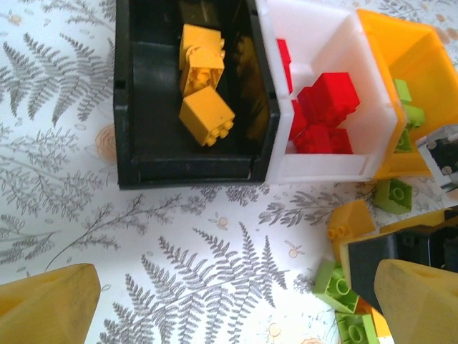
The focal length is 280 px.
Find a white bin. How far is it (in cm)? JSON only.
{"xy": [322, 168], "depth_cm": 25.8}
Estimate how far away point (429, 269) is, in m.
0.08
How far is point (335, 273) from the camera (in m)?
0.24
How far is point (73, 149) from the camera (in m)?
0.24
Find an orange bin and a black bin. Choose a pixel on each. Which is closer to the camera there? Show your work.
Orange bin: pixel (401, 57), depth ≈ 36.2 cm
Black bin: pixel (150, 129), depth ≈ 26.1 cm
Comparison: 26.1 < 36.2
Closer to the camera: black bin
